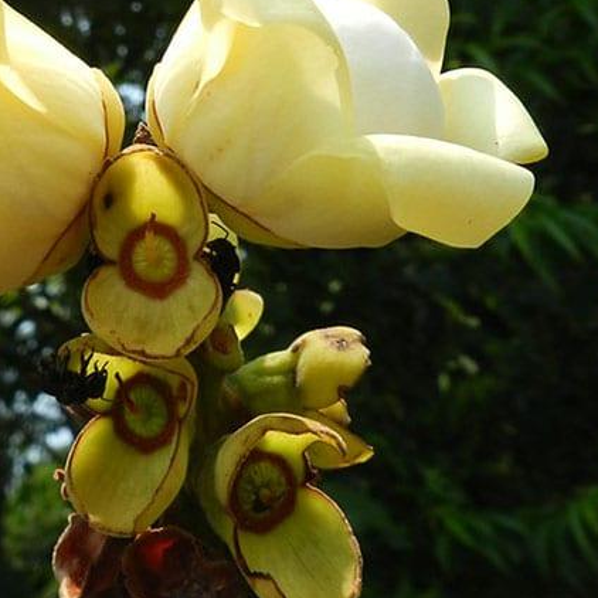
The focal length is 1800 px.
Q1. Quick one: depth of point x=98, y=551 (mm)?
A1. I'd estimate 156 millimeters.

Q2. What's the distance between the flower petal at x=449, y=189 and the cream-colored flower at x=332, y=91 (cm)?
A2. It comes to 1.3 centimeters.

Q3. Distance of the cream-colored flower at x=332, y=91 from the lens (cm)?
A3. 15.4 centimeters or so.

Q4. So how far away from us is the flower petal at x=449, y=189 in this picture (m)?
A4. About 0.151 meters.

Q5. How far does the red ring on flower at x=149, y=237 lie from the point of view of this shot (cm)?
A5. It's 15.2 centimeters away.

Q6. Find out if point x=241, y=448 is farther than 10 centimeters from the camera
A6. Yes.

